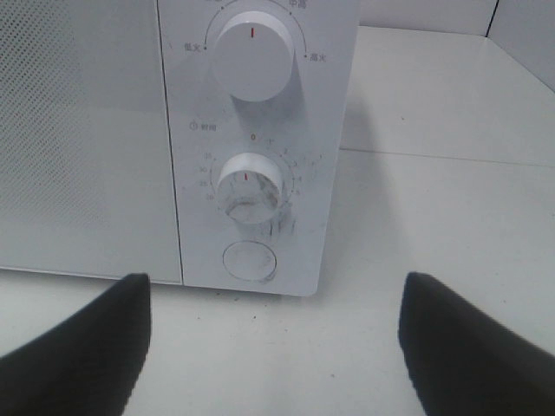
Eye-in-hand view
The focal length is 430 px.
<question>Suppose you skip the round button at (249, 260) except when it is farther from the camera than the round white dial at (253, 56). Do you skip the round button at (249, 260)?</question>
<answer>no</answer>
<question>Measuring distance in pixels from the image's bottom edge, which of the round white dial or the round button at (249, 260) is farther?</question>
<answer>the round white dial</answer>
